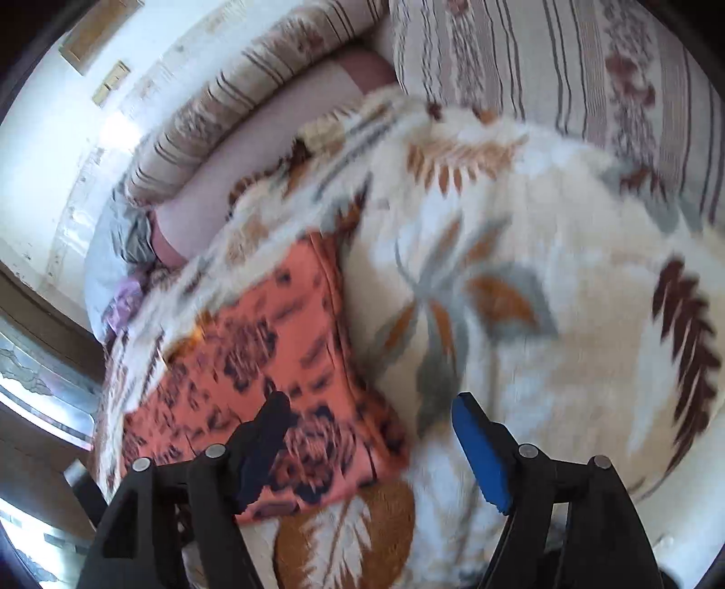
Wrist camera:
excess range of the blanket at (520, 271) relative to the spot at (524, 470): 8.9 cm
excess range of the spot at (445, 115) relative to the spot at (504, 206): 13.4 cm
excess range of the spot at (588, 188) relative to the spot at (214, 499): 9.7 cm
